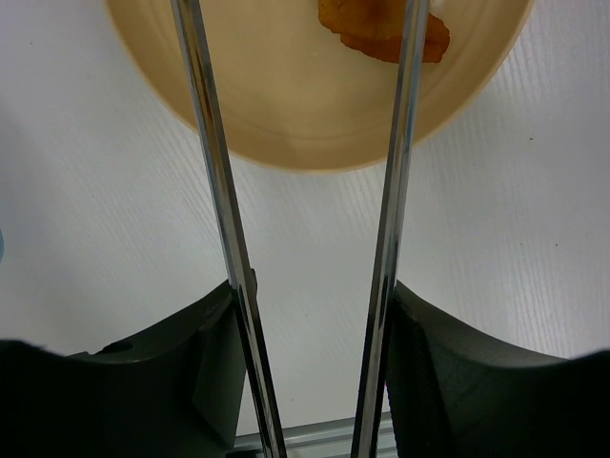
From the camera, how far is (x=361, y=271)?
10.48 inches

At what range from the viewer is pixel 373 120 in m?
0.208

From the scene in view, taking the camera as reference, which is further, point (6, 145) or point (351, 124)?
point (6, 145)

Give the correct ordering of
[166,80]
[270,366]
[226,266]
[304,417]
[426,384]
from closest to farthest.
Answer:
[426,384], [166,80], [226,266], [270,366], [304,417]

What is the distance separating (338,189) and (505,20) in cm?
12.2

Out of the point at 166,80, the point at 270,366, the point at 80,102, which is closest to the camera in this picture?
the point at 166,80

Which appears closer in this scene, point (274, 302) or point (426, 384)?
point (426, 384)

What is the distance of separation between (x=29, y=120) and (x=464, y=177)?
0.272 m

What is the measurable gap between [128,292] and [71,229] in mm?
63

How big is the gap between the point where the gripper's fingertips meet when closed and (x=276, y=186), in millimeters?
103

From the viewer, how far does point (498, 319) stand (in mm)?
278

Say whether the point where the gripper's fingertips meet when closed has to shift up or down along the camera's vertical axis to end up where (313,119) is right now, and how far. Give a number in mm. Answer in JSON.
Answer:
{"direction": "up", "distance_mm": 81}

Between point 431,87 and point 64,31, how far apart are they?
202 mm

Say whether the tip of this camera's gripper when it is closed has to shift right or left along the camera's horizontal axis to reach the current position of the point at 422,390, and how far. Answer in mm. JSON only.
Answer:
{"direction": "right", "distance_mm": 24}

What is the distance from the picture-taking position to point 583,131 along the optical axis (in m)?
0.209

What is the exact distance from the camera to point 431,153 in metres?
0.221

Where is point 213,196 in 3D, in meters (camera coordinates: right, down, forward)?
(-0.063, -0.022, 0.241)

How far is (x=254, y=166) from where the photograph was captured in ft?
0.766

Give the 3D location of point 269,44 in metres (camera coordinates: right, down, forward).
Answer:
(-0.021, -0.097, 0.195)

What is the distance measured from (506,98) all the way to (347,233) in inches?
4.79

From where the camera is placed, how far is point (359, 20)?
0.175 m

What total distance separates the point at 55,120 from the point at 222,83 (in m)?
0.112

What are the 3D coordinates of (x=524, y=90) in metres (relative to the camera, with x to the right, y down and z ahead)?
(0.117, -0.076, 0.200)

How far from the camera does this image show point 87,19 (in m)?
0.199

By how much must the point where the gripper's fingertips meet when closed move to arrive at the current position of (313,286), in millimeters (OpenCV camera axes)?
(1, 23, 127)

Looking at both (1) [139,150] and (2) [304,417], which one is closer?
(1) [139,150]

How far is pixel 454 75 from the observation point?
191mm
